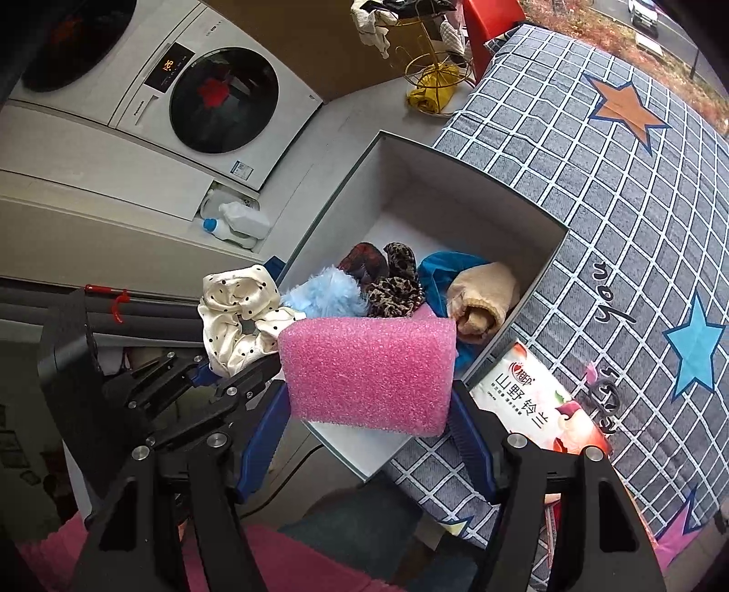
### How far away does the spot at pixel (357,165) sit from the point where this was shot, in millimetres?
255 millimetres.

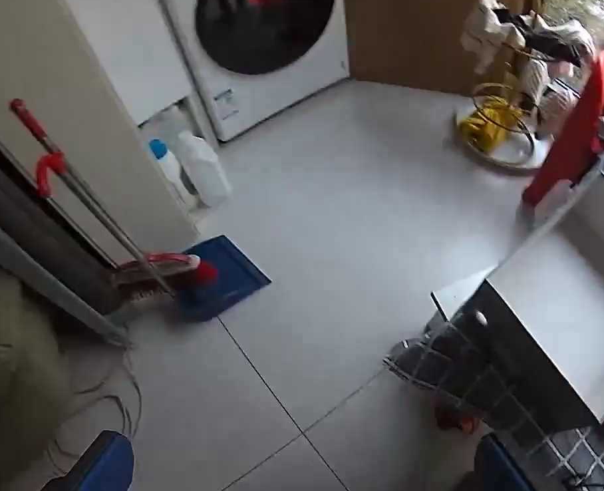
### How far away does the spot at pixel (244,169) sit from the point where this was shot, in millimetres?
1417 millimetres.

